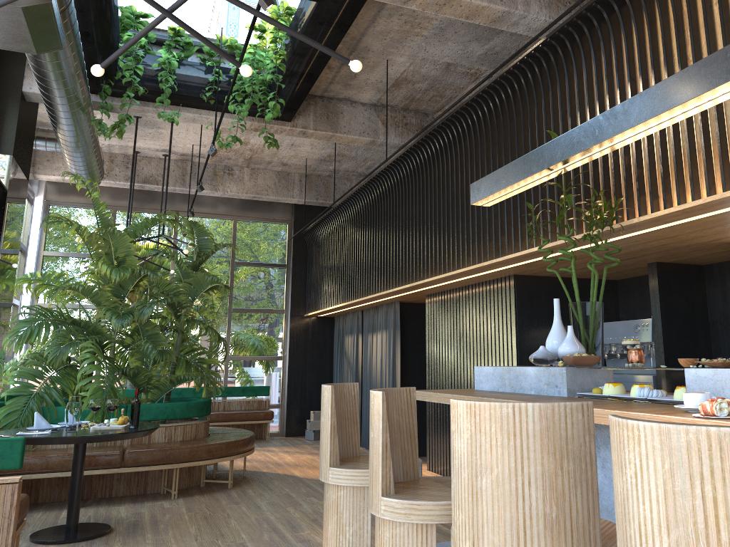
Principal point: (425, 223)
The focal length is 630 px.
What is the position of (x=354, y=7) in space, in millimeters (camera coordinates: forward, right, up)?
(5129, -576, 1747)

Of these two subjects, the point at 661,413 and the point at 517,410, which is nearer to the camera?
the point at 517,410

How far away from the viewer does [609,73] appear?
414 centimetres

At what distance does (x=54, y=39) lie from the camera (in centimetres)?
430

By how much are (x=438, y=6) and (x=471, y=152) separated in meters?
1.40

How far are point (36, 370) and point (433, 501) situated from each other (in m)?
5.30

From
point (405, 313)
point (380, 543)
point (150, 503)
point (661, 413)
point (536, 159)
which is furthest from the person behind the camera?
point (405, 313)

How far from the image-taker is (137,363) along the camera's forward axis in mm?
6834

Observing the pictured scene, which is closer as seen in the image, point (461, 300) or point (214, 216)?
point (461, 300)

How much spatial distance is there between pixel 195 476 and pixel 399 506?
16.1ft

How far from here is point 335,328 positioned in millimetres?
11149

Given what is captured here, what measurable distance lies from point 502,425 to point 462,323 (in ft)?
16.4

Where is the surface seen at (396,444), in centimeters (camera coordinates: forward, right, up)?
(284, -13, -100)

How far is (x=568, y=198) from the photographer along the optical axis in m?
3.73

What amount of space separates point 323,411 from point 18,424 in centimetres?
396

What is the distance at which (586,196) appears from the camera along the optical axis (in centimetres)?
424

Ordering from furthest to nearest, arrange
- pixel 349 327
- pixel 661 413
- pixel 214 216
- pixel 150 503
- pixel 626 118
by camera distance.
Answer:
pixel 214 216 > pixel 349 327 > pixel 150 503 > pixel 626 118 > pixel 661 413

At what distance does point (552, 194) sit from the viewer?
4.63m

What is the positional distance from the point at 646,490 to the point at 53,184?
11015 millimetres

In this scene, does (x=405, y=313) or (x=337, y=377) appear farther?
(x=337, y=377)

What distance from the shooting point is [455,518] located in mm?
1941

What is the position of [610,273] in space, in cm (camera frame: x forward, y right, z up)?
(595, 174, -48)

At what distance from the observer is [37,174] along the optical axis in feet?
30.7
